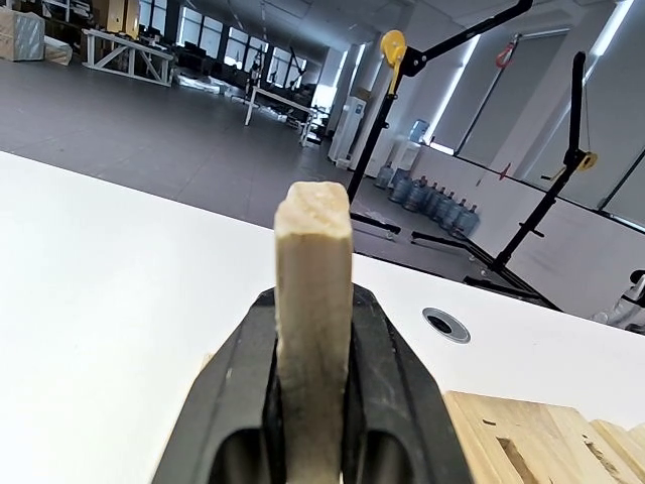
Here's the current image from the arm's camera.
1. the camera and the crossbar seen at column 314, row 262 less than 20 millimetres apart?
No.
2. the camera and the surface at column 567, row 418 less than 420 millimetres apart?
Yes.
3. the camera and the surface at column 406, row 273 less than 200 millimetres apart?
No.
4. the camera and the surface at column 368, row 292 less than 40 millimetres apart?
No.
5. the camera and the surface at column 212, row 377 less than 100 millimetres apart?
Yes.
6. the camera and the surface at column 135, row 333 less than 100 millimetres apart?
No.
